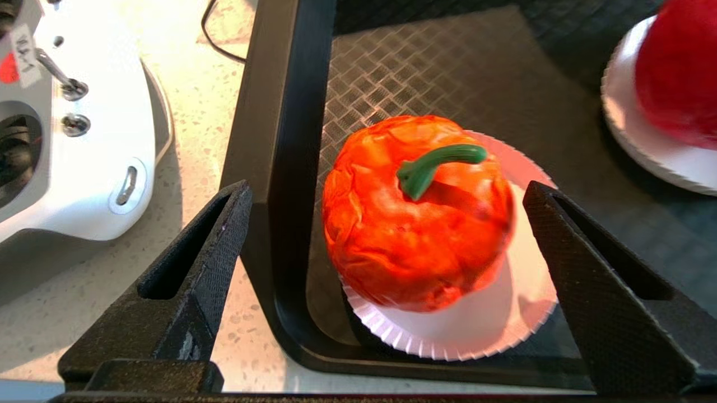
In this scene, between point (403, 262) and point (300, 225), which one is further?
point (300, 225)

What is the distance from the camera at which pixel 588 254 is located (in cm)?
8.6

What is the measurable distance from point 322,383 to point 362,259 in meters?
0.086

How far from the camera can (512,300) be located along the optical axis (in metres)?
0.145

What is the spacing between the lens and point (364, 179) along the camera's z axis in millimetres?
124

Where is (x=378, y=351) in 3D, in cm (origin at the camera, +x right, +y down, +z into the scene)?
(0.8, 6.7, 16.1)

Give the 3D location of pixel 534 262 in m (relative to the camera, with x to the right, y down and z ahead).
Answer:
(0.073, 0.025, 0.150)

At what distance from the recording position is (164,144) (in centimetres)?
22.0

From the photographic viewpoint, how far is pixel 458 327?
0.471 ft

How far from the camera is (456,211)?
4.62 inches

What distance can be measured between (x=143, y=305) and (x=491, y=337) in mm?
123

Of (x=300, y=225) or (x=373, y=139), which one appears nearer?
(x=373, y=139)

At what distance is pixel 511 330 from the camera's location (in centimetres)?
14.1

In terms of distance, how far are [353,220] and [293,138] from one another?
8.0 cm

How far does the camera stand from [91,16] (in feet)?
0.583

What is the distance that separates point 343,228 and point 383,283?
0.075 ft

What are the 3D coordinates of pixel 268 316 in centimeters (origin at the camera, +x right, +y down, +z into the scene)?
(-4.1, 5.1, 16.1)

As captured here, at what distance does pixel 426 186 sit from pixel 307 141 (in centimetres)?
9.6

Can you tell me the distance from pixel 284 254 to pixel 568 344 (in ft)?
0.418

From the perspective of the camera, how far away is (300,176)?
0.185m
